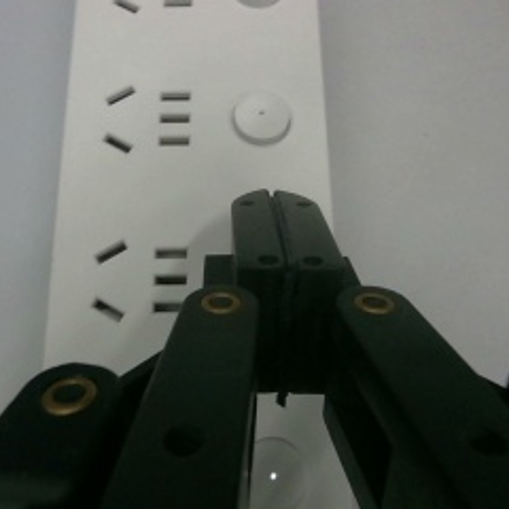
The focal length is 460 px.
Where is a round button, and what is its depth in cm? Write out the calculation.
Position in the image: (264, 115)
Edge pixels: (234, 118), (289, 118)
Size in pixels = 289 − 234 = 55 px
Actual size ≈ 1.4 cm
Distance from the camera = focal length × actual size / size in pixels = 460 × 1.4 / 55 = 11.7 cm
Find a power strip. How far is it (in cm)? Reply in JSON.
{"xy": [198, 130], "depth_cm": 11.9}
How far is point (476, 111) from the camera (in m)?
0.15
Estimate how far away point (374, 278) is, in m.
0.14
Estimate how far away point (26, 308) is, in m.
0.14
